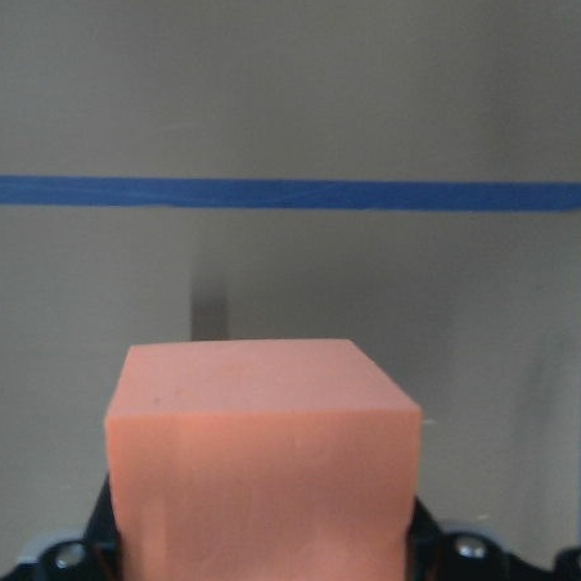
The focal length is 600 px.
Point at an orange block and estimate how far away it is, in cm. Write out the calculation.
Location: (262, 458)
Edge pixels: (109, 460), (417, 460)
Apparent size = 417 - 109 = 308 px
Physical size ≈ 6.1 cm
Depth = focal length * physical size / apparent size = 600 * 6.1 / 308 = 11.9 cm
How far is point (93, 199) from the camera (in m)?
0.205
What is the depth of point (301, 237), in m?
0.206
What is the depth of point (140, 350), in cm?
15.7
